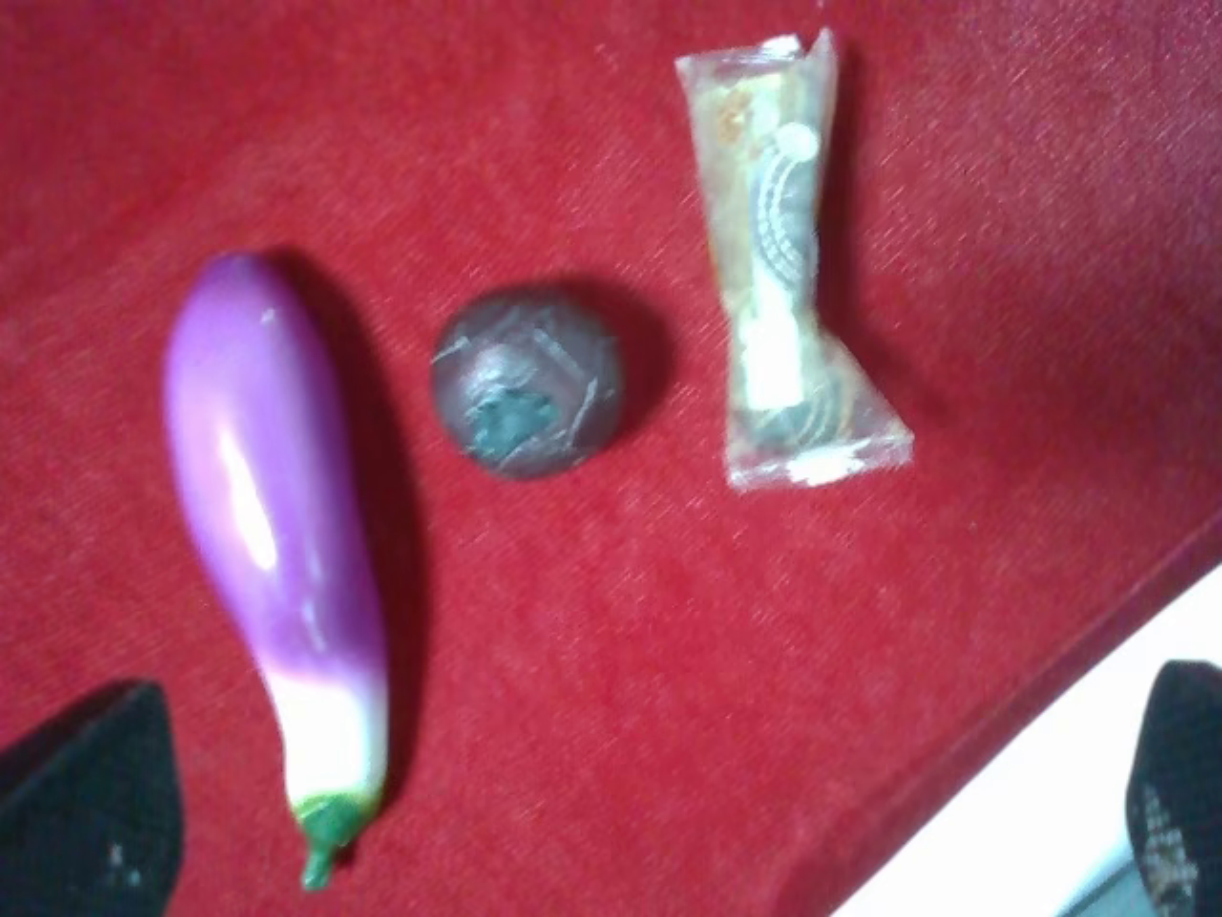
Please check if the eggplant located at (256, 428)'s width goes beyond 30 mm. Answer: Yes
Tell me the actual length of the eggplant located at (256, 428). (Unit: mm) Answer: 196 mm
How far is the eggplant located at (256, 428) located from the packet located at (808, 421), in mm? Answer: 164 mm
